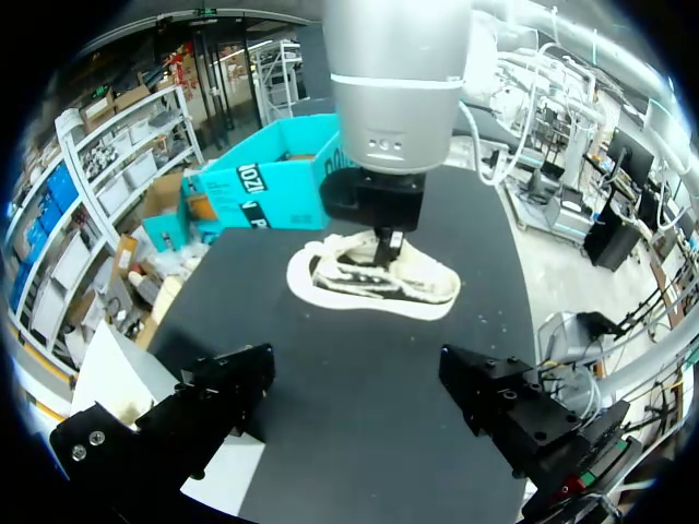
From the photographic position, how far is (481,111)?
1.504 metres

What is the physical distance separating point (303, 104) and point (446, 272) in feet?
5.035

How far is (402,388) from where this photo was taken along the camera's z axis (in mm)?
268

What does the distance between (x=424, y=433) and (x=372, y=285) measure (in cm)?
20.7

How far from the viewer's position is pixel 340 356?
303 millimetres

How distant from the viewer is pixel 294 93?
9.100ft

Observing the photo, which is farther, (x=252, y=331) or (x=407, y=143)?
(x=252, y=331)

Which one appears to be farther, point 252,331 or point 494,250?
point 494,250

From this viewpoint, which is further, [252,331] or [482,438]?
[252,331]

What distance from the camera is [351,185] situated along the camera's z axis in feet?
0.809

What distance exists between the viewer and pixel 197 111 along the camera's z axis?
1500 millimetres

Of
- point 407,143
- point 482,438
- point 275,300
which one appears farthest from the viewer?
point 275,300

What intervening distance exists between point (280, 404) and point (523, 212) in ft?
6.886

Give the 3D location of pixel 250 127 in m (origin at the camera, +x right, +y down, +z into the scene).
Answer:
(-1.639, -2.184, 2.805)

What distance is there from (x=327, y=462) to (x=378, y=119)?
13.73 inches

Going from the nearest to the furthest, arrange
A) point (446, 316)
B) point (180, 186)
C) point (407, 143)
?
point (407, 143)
point (446, 316)
point (180, 186)

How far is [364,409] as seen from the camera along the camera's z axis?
0.252 meters

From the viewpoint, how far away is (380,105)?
12.0 centimetres

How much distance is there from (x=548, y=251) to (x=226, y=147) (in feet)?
10.523

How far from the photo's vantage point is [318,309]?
1.161 ft

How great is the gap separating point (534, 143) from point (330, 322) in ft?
11.525

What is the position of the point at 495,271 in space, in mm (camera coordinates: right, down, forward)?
(259, 5, 377)

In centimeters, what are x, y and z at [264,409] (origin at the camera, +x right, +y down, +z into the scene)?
(-12.5, 19.2, 25.3)
